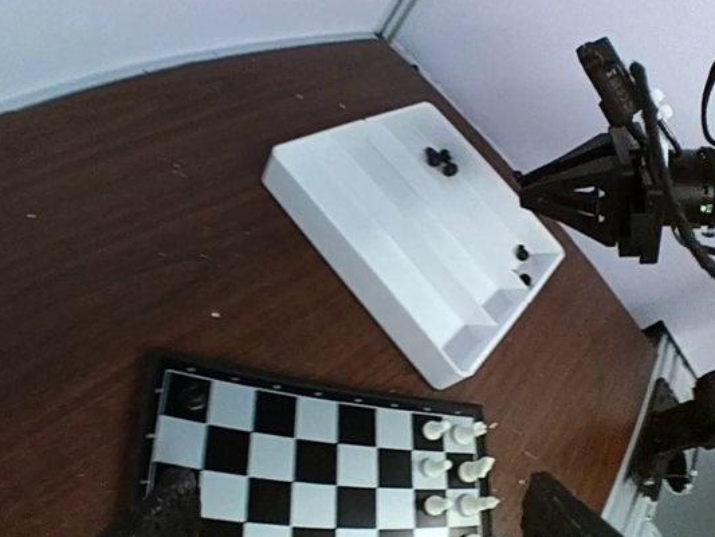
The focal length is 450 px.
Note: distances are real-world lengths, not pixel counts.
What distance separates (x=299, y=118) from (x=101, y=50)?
243 mm

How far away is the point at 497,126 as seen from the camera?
714 millimetres

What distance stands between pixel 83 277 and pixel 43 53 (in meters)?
0.247

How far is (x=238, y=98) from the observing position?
0.478 m

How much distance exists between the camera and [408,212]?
494mm

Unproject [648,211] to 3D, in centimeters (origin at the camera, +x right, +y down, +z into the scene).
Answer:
(18.7, -3.6, 24.8)

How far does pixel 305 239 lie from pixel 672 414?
0.514 metres

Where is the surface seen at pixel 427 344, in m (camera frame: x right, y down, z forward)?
(0.059, 0.064, 0.374)

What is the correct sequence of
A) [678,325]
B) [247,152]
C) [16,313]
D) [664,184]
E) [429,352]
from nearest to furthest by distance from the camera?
[664,184]
[16,313]
[429,352]
[247,152]
[678,325]

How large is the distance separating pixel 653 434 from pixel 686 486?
114mm

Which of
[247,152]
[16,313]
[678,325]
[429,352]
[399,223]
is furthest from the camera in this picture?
[678,325]

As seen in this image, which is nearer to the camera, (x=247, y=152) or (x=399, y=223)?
(x=247, y=152)

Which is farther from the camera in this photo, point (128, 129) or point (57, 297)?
point (128, 129)

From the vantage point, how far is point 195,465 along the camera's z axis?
0.262 meters

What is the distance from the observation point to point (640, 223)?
0.842 feet

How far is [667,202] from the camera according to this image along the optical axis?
0.785 feet

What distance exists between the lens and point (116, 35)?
39.5 centimetres

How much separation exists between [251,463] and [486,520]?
0.202 meters

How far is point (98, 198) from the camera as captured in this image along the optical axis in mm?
342

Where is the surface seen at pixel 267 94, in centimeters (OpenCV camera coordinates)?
(-10.7, -20.6, 50.4)

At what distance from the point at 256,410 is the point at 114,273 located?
153 millimetres

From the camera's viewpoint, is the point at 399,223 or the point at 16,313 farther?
the point at 399,223

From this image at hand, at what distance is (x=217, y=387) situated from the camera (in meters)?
0.297
